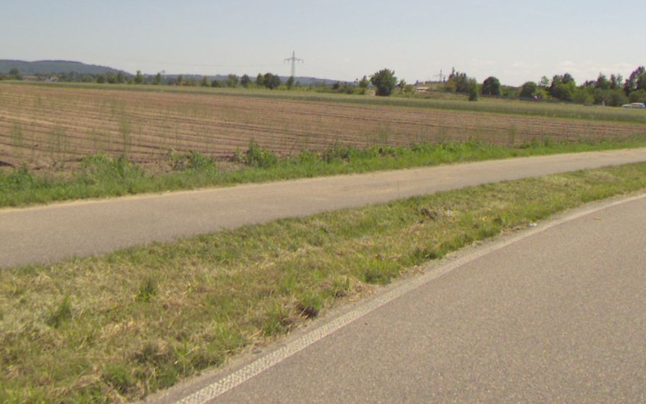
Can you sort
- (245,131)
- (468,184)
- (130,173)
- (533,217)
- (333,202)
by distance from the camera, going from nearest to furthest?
(533,217)
(333,202)
(130,173)
(468,184)
(245,131)

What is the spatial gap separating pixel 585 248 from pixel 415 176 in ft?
25.9

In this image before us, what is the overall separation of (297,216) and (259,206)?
52.0 inches

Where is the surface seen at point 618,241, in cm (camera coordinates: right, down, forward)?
(343, 41, 962)

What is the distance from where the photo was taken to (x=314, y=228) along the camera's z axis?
9378mm

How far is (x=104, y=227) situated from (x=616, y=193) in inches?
394

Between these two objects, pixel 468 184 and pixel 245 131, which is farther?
pixel 245 131

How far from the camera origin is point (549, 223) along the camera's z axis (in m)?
11.0

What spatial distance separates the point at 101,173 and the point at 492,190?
23.6 feet

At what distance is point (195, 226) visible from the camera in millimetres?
9016

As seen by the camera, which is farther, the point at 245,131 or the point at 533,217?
the point at 245,131

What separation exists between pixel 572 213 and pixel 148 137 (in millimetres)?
20327

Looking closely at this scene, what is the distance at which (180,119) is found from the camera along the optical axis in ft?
138

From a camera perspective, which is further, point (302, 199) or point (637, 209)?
point (637, 209)

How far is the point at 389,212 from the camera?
11.1 m

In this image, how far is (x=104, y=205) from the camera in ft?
34.0

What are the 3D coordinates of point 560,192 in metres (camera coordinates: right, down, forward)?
(4.53, -0.23, 15.47)

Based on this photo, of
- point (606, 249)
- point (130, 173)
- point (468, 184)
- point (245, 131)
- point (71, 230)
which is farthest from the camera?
point (245, 131)

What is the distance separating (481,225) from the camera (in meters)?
9.95

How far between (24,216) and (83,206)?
1216 mm

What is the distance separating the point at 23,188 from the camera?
10741mm

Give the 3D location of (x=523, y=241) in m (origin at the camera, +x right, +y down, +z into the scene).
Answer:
(2.30, 0.42, 9.33)

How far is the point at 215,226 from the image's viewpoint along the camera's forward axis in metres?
9.09
